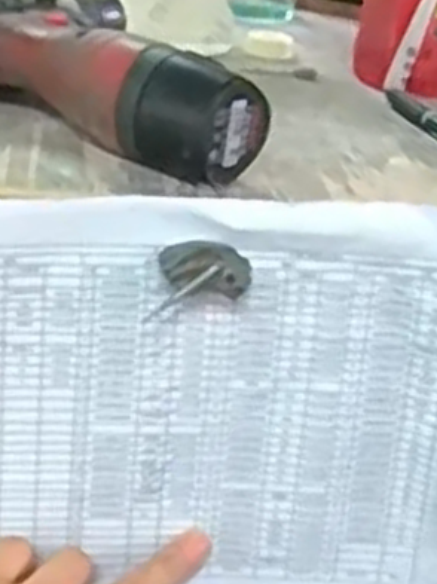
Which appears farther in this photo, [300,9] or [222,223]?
[300,9]

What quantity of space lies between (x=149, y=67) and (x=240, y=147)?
0.051 metres

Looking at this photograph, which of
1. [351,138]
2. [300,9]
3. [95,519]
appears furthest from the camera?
[300,9]

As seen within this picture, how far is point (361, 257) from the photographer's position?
476 mm

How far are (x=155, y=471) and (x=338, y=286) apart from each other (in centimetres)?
11.6

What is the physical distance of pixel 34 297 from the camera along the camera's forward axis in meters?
0.459

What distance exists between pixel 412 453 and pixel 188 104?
185 mm

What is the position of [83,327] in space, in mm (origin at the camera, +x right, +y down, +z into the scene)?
(-57, 15, 469)

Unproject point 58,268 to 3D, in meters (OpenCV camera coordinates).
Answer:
(-0.066, -0.010, 0.456)

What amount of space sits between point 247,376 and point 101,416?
0.215 feet

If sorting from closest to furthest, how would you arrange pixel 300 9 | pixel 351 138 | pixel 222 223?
pixel 222 223
pixel 351 138
pixel 300 9

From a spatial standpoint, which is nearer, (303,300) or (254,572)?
(303,300)

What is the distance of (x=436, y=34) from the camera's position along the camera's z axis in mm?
646

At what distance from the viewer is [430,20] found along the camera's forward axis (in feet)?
2.105

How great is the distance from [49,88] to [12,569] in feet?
0.696

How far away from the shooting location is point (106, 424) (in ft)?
1.602

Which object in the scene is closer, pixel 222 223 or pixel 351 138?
pixel 222 223

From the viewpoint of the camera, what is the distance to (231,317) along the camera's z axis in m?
0.478

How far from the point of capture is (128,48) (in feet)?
1.561

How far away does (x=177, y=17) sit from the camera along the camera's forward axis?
0.737m

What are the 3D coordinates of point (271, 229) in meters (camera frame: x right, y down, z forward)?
(0.022, -0.026, 0.464)

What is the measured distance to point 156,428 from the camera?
1.619 ft

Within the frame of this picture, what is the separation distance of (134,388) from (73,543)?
80 millimetres
